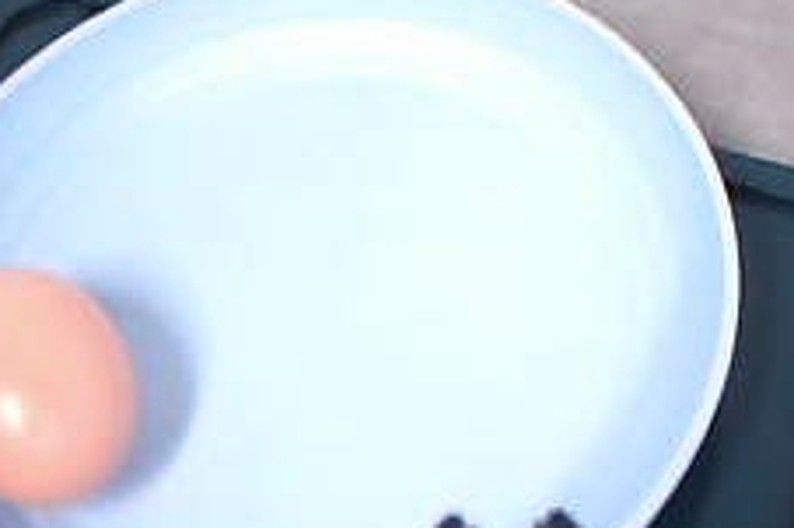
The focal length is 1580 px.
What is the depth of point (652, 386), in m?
0.359
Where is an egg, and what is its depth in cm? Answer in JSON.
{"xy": [29, 375], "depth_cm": 33.7}
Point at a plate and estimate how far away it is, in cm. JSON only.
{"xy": [393, 222], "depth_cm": 39.7}
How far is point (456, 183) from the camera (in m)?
0.403
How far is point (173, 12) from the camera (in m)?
0.414
